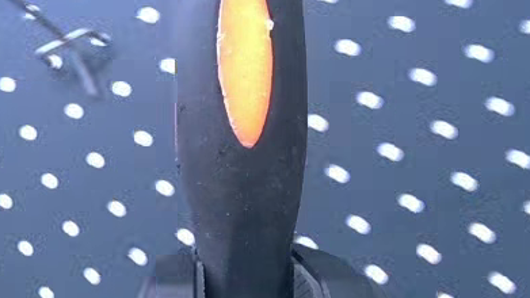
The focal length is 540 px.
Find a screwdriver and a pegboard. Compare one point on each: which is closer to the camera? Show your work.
Screwdriver: pixel (240, 25), depth ≈ 8.4 cm
Pegboard: pixel (468, 18), depth ≈ 19.7 cm
Comparison: 8.4 < 19.7
Closer: screwdriver
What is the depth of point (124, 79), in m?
0.220
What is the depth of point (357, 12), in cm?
20.3
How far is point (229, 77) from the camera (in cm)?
8.4
